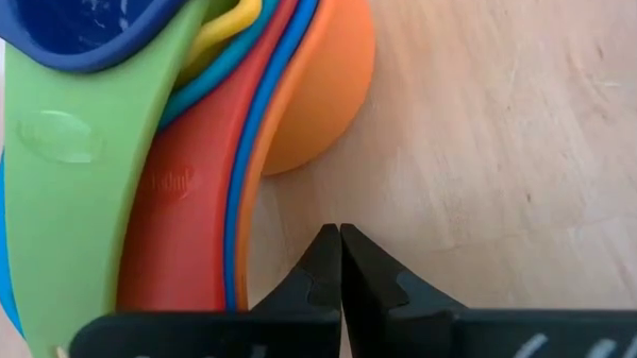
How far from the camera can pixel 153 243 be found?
0.070 metres

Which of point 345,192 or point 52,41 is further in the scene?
point 345,192

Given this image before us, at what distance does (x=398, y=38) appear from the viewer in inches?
4.59

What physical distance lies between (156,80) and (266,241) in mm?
75

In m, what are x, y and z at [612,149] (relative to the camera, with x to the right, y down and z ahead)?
(0.076, -0.008, 0.091)

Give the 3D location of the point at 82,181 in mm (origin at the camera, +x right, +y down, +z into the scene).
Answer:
(-45, 0, 64)

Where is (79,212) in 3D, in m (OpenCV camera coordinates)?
(-0.046, 0.007, 0.065)

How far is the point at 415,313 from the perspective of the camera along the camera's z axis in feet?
0.184

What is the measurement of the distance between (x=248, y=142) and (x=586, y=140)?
0.088 meters

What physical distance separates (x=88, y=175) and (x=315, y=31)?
0.053m

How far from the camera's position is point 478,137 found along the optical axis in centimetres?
10.3

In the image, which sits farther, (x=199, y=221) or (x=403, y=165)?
(x=403, y=165)

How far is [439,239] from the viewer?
102mm

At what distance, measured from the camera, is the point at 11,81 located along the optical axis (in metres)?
0.069

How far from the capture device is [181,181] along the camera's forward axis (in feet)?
0.225

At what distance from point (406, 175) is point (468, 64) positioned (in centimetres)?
3.9

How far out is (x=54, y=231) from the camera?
0.218ft

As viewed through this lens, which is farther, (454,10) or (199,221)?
(454,10)

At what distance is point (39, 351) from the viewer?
69 mm

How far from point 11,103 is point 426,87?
10.7 centimetres
